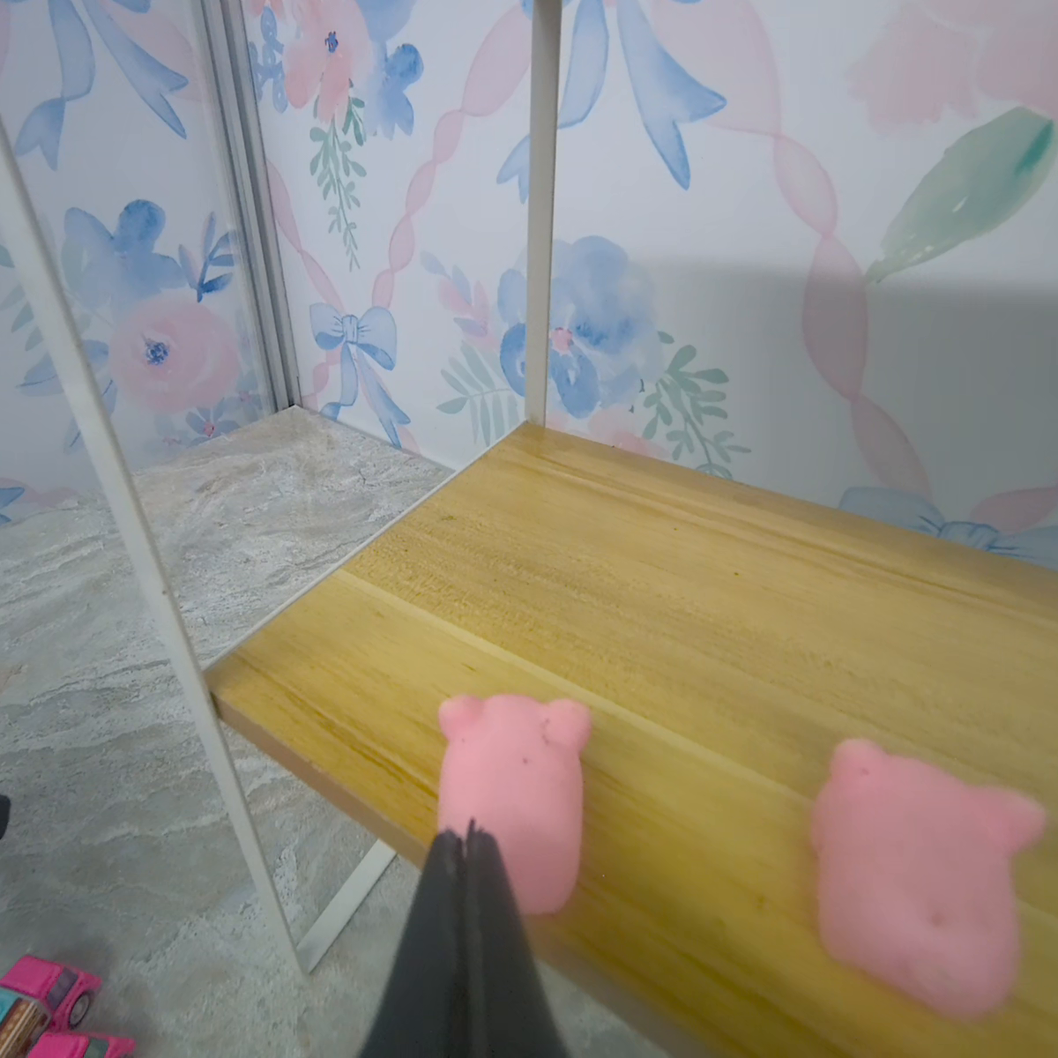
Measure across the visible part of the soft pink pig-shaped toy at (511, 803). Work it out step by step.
Physical size ≈ 2.9 cm
Edge pixels: (439, 797), (582, 809)
Size in pixels = sqrt((582 - 439)^2 + (809 - 797)^2) = 144 px
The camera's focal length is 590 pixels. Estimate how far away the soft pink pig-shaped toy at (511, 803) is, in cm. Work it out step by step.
Distance = focal length * physical size / size in pixels = 590 * 2.9 / 144 = 11.9 cm
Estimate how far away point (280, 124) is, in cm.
60.7
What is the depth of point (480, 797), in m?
0.117
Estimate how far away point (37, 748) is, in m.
0.349
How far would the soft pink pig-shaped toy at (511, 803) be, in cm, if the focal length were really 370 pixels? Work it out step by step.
Distance = focal length * physical size / size in pixels = 370 * 2.9 / 144 = 7.5 cm
